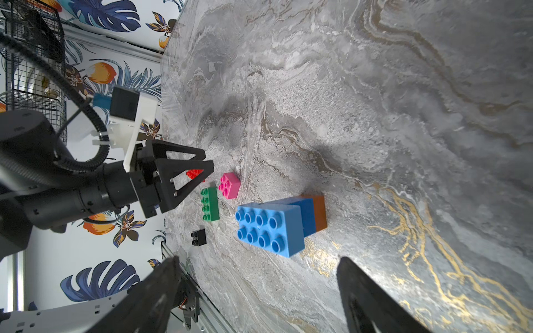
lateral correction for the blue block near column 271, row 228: Right 0.3 inches.
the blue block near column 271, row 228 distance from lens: 5.6 inches.
